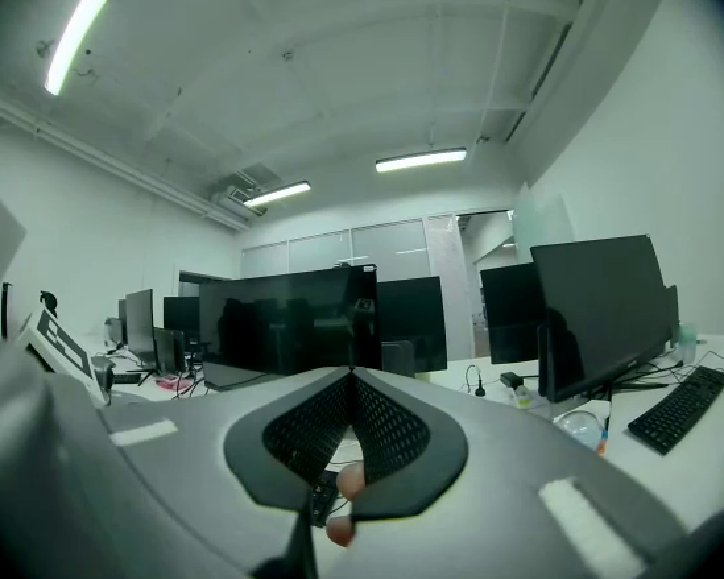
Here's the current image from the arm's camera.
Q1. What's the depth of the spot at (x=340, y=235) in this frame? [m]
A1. ~3.128 m

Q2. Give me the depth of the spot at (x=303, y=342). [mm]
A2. ~450 mm

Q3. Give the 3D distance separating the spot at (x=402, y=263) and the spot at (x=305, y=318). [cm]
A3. ~258.0 cm

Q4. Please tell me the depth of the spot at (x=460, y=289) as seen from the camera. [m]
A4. ~2.681 m

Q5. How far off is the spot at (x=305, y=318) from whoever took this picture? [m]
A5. ~0.450 m

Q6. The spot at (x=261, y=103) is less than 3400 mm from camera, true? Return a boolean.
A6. True

